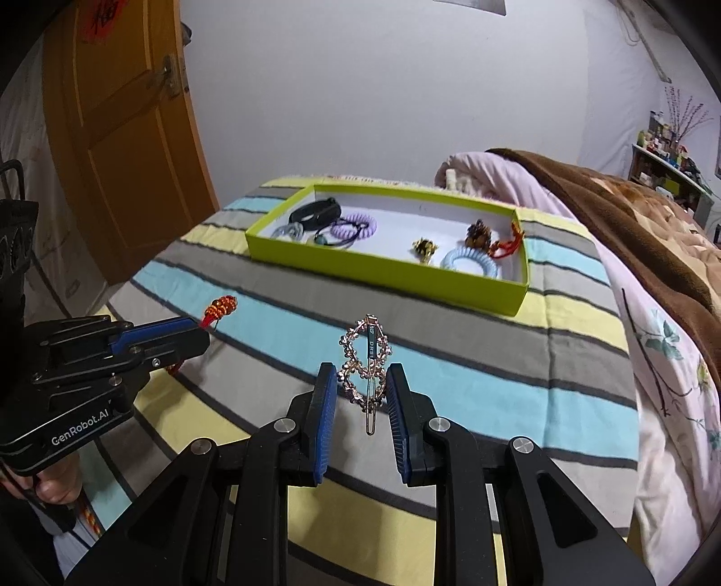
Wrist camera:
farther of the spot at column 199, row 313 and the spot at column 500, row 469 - the spot at column 199, row 313
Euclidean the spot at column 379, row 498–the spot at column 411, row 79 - 138.0 centimeters
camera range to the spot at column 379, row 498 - 12.4 centimeters
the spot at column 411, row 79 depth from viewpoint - 92.2 centimeters
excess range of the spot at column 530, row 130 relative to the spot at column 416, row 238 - 76.2 centimeters
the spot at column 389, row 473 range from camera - 13.4 centimeters
